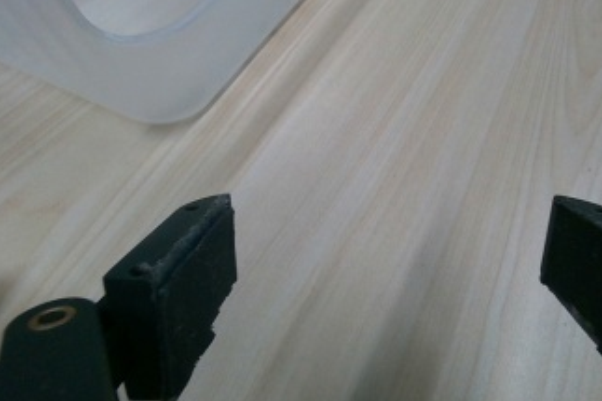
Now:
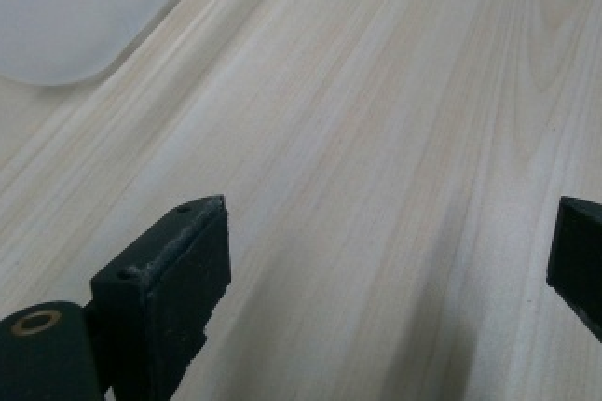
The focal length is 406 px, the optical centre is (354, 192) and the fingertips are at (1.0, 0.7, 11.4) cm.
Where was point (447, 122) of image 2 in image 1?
[490, 160]
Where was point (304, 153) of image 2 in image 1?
[364, 185]
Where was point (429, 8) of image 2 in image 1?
[474, 58]
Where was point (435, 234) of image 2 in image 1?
[477, 259]
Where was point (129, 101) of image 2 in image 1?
[218, 137]
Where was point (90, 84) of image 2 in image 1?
[187, 123]
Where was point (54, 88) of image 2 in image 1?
[159, 126]
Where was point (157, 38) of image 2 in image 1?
[240, 83]
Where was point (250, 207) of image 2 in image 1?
[318, 230]
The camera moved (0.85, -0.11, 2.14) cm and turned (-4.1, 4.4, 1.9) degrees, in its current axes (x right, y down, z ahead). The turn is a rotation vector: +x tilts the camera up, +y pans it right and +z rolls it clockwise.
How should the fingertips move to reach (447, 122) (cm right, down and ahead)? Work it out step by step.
Match in image 1: (490, 160)
Lens distortion: small
Corrected for the turn = (490, 160) rotated by (4.1, -4.4, -1.9) degrees = (456, 128)
Parallax in x = 456 - 447 = 9 px, too small to triangulate
Depth ≈ 16.0 cm
Right of the camera = (x - centre x) × depth / focal length = (447 - 354) × 16.0 / 406 = 3.7 cm
Down from the camera = (y - centre y) × depth / focal length = (122 - 192) × 16.0 / 406 = -2.8 cm
From the fingertips = (right, down, depth) - fingertips = (3.7, -2.8, 16.0) - (1.0, 0.7, 11.4) = (2.7, -3.5, 4.6) cm
If I closed now, would that point be between the fingertips? no
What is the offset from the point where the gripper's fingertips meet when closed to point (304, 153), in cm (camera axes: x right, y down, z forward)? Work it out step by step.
Match in image 1: (364, 185)
Lens distortion: small
Corrected for the turn = (364, 185) rotated by (4.1, -4.4, -1.9) degrees = (332, 156)
Parallax in x = 332 - 304 = 28 px
Pixels from centre = 332 - 354 = -22 px
Depth = (focal length × move right - pixels from centre × move ahead) / parallax = (406 × 0.85 - (-22) × 2.14) / 28 = (345.1 - (-47.08)) / 28 = 392.18 / 28 = 14.0 cm
Right of the camera = (x - centre x) × depth / focal length = (304 - 354) × 14.0 / 406 = -1.7 cm
Down from the camera = (y - centre y) × depth / focal length = (153 - 192) × 14.0 / 406 = -1.3 cm
From the fingertips = (right, down, depth) - fingertips = (-1.7, -1.3, 14.0) - (1.0, 0.7, 11.4) = (-2.7, -2.0, 2.6) cm
If I closed now, would that point be between the fingertips? no
